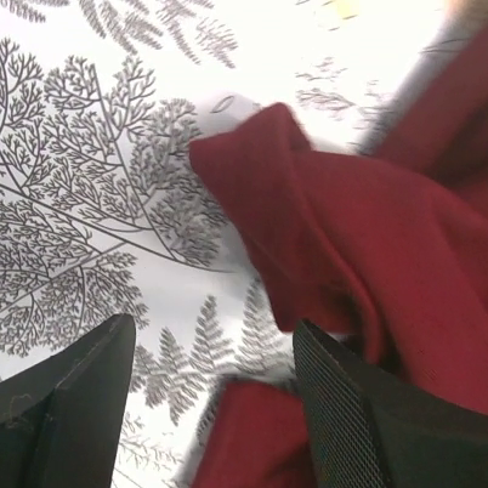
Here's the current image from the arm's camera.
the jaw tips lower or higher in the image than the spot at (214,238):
lower
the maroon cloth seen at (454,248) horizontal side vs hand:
right
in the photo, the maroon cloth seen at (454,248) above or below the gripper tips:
above
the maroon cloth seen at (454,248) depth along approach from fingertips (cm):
3.1
